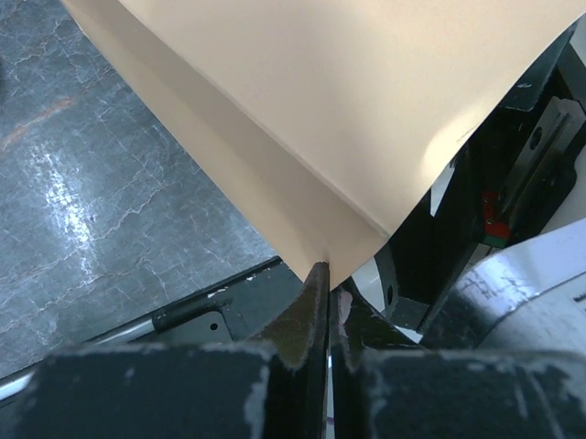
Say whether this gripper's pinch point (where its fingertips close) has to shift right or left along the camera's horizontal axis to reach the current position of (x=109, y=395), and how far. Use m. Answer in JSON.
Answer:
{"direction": "left", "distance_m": 0.028}

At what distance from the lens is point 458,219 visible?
0.131 m

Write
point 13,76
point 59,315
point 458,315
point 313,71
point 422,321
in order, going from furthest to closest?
point 59,315 → point 13,76 → point 422,321 → point 313,71 → point 458,315

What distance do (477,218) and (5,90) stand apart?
297 mm

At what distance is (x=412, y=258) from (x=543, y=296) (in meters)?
0.087

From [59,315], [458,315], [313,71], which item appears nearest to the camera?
[458,315]

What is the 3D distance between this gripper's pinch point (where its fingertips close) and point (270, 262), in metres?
0.215

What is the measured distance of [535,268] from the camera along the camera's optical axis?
6.9 cm

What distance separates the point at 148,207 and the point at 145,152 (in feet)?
0.136

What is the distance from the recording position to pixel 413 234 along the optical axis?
0.159 metres

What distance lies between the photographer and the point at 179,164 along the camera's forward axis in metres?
0.318

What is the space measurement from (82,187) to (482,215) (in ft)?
0.903

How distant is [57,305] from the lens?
0.305 metres

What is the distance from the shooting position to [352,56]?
112 millimetres

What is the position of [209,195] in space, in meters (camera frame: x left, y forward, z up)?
(0.067, 0.330, 0.020)

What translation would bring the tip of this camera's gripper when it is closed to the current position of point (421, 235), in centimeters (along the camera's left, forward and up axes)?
(-3.9, 1.1, 1.2)

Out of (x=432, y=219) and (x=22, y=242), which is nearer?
(x=432, y=219)

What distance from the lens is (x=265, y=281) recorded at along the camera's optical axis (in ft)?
1.184

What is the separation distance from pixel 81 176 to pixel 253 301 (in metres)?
0.167

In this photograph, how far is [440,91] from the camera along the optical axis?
10.2 centimetres

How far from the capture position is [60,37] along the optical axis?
27.7cm

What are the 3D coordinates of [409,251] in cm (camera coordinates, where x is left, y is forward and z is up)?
(-4.6, 15.3, -1.3)

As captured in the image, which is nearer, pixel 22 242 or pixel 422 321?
pixel 422 321

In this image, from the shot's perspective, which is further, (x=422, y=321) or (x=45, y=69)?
(x=45, y=69)

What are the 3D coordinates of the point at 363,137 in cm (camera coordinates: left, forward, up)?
(-2.1, 11.4, 2.4)

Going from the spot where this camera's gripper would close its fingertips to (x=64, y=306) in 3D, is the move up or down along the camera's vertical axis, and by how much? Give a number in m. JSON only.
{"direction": "down", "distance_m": 0.045}

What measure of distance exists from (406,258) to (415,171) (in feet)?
0.168
